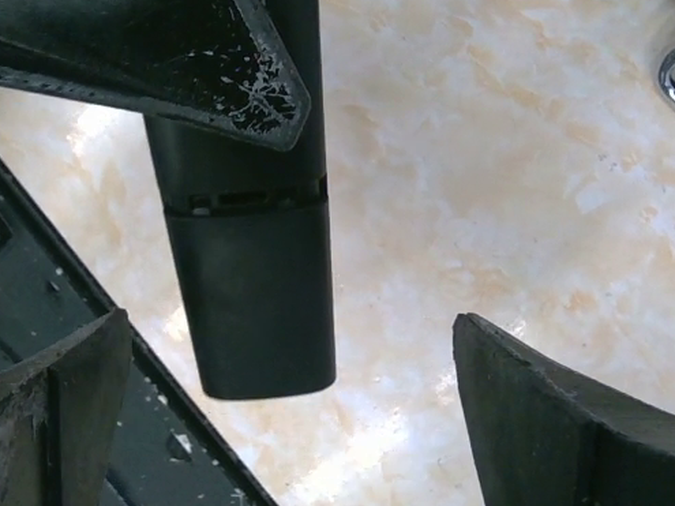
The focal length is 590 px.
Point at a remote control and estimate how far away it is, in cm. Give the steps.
Position in the image: (254, 280)
Edge pixels: (153, 160), (325, 151)
Span in the image = √((325 − 153)² + (160 − 151)²) = 172 px
Physical span ≈ 3.9 cm
Distance from the camera = focal length × physical span / span in the image = 590 × 3.9 / 172 = 13.4 cm
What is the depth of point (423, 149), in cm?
31.8
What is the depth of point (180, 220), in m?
0.137
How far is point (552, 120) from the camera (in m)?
0.307
